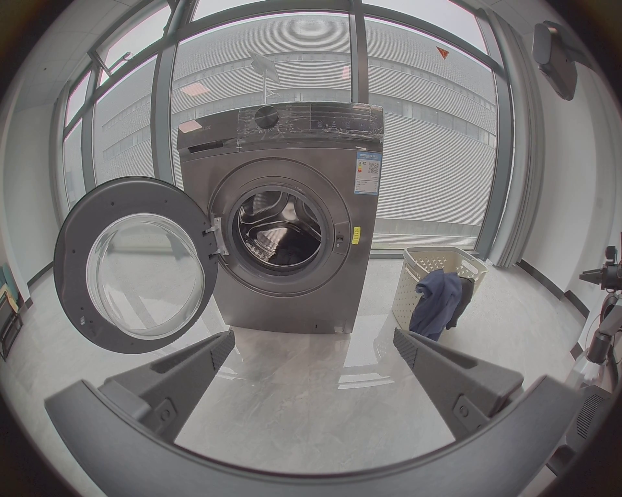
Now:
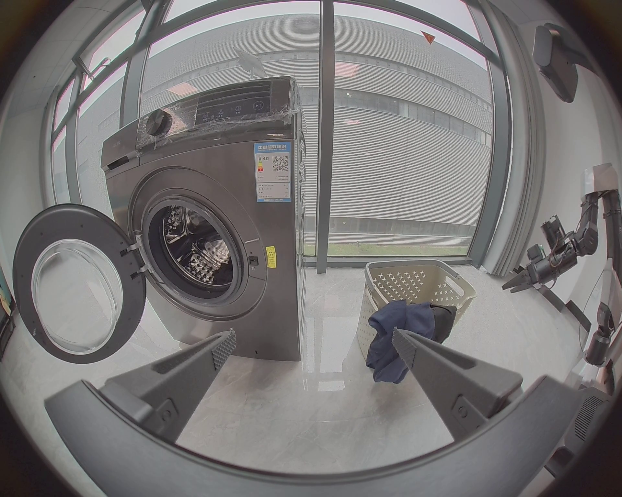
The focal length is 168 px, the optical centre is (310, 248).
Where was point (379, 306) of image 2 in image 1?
[420, 277]
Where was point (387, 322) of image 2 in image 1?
[432, 284]
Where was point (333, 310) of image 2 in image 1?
[368, 293]
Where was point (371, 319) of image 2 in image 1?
[419, 285]
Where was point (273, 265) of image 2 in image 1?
[356, 242]
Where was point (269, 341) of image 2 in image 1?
[332, 314]
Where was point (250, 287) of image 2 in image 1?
[331, 261]
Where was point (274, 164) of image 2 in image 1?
[369, 168]
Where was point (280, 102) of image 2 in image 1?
[377, 126]
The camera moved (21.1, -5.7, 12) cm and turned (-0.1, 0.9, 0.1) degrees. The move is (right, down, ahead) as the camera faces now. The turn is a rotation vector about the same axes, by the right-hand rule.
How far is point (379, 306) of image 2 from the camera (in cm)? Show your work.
Match in image 1: (420, 277)
Lens distortion: too large to triangulate
Depth by eye ~ 44.8 cm
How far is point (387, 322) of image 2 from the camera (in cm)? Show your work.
Match in image 1: (432, 284)
Lens distortion: too large to triangulate
Depth by eye ~ 36.8 cm
